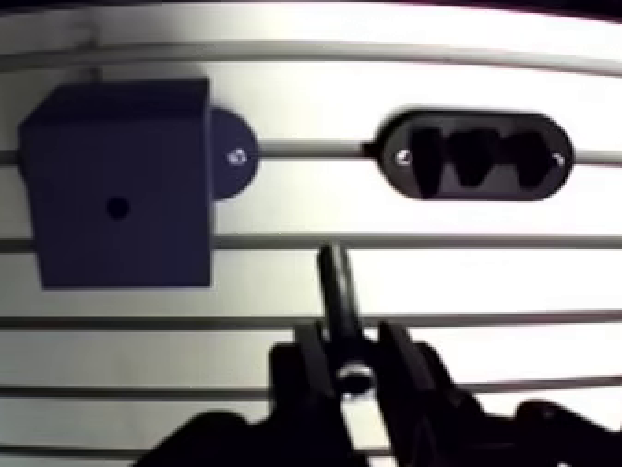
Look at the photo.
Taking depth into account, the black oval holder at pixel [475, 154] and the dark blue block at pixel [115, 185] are 16.1 cm apart.
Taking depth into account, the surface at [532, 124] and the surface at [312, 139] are 11.1 cm apart.
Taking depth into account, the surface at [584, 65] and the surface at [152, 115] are 22.3 cm apart.
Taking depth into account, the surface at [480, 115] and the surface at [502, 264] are 9.0 cm apart.
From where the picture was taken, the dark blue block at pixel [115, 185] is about 27.4 cm away.
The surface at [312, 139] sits 34.6 cm from the camera.
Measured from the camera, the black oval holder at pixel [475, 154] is 32.1 cm away.
